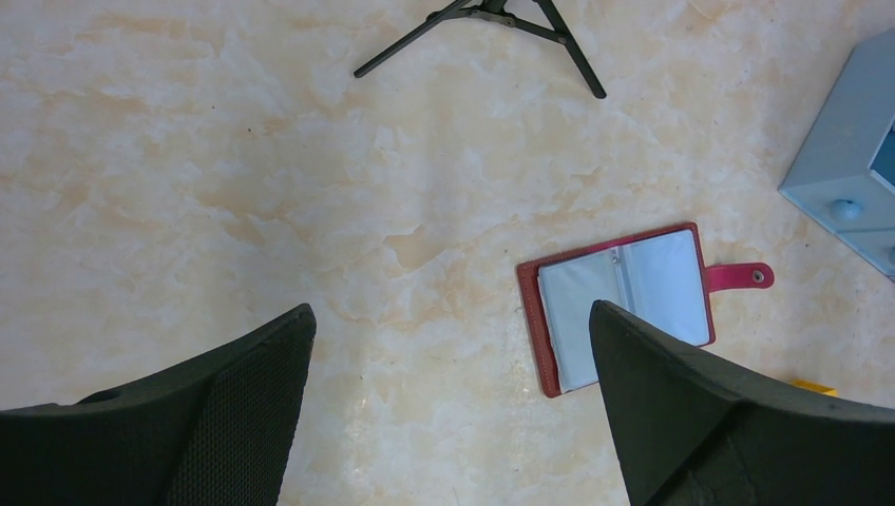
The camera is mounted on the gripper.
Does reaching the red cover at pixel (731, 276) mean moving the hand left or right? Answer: Right
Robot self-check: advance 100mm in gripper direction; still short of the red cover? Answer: Yep
